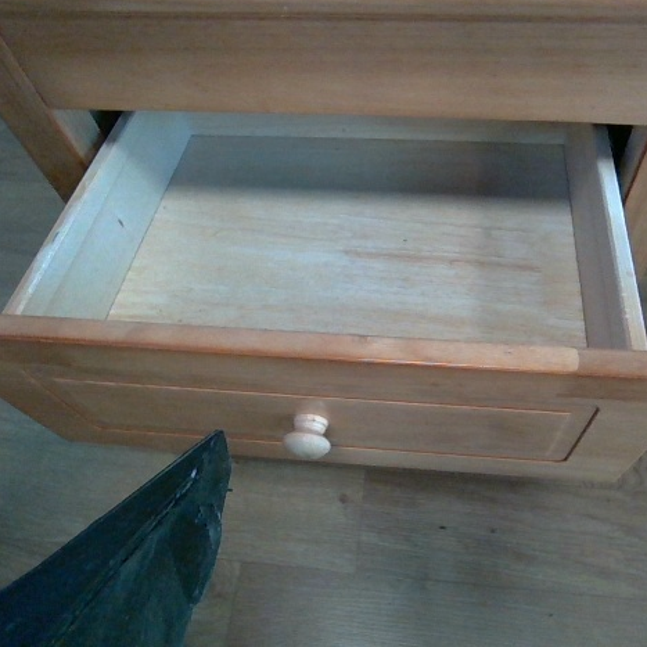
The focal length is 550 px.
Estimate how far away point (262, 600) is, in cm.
54.8
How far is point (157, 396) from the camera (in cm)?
29.2
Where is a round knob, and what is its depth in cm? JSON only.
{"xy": [311, 432], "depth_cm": 28.9}
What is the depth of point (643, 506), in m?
0.596
